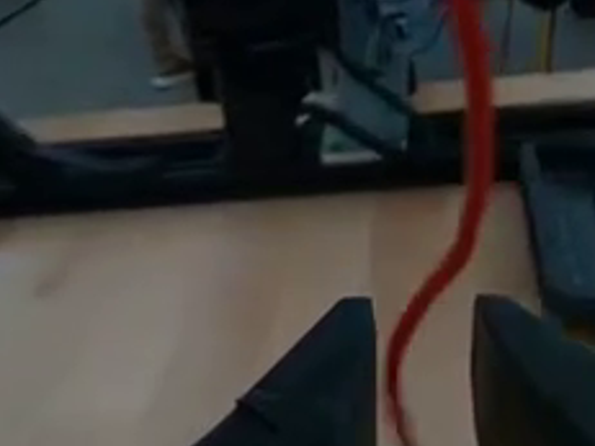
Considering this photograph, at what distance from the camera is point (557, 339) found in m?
0.090

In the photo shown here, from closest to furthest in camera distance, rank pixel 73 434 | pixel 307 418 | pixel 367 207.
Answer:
pixel 307 418 → pixel 73 434 → pixel 367 207

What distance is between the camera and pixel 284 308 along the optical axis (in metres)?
0.394

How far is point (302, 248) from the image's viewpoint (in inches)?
17.42

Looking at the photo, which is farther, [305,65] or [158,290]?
[305,65]

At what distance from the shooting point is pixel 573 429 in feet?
0.225

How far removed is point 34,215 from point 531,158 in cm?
29.8

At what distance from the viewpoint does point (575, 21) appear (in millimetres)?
3062

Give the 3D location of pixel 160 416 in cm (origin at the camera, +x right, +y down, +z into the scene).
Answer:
(-5.3, 7.6, 33.6)

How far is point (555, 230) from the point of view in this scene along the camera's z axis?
38.7 centimetres

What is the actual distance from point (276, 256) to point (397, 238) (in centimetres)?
6.4

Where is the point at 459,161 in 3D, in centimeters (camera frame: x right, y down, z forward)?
(9.4, -3.6, 47.8)

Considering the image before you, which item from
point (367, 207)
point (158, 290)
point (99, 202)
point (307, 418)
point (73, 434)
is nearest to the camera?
point (307, 418)

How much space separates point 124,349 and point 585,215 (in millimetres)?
229

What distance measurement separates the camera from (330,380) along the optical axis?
0.261ft

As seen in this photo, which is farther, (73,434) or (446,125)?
(446,125)

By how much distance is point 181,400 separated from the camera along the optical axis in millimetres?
343

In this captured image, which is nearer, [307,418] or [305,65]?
[307,418]

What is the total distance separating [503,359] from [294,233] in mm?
373

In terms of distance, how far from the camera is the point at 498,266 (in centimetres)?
40.0

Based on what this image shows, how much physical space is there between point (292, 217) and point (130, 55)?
10.909 ft

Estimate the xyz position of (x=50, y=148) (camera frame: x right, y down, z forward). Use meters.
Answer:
(-0.153, -0.047, 0.525)

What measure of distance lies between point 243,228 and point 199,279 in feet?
0.184
